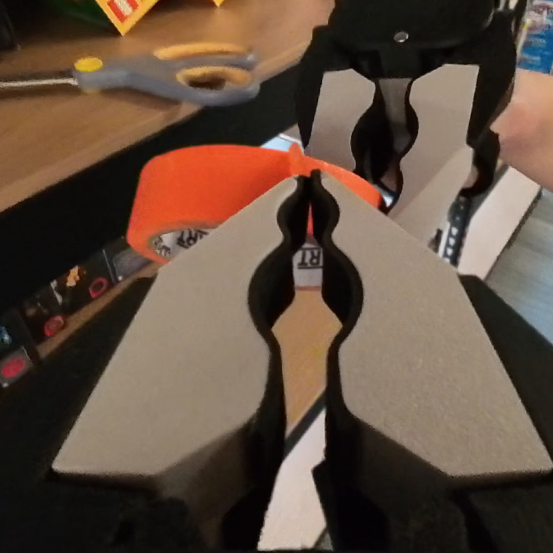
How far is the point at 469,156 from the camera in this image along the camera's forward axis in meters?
0.187

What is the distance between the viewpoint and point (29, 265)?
0.934 feet

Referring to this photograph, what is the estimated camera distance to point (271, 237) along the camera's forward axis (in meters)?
0.106

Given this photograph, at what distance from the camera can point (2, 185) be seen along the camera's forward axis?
25.8 centimetres

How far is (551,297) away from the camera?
1780mm
